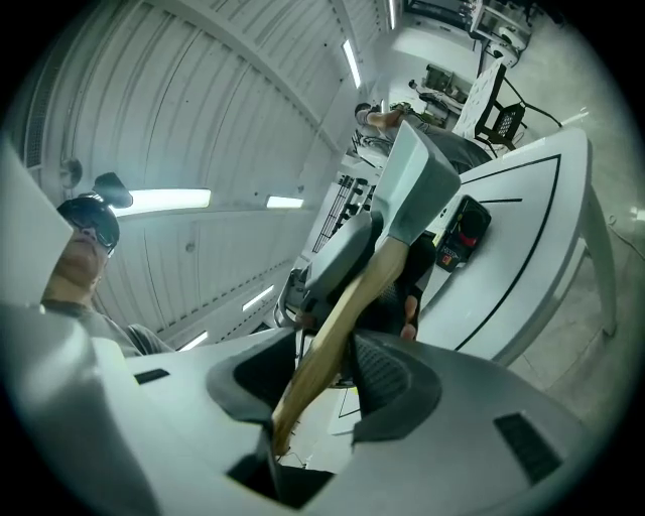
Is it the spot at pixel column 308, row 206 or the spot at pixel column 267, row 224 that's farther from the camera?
the spot at pixel column 308, row 206
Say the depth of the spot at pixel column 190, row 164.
roughly 1.14 m
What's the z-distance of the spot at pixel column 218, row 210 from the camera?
roughly 1.65 m
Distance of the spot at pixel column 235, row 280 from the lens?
roughly 2.89 m
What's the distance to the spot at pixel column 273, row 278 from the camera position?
roughly 4.04 m
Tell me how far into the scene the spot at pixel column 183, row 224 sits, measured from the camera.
roughly 1.40 m
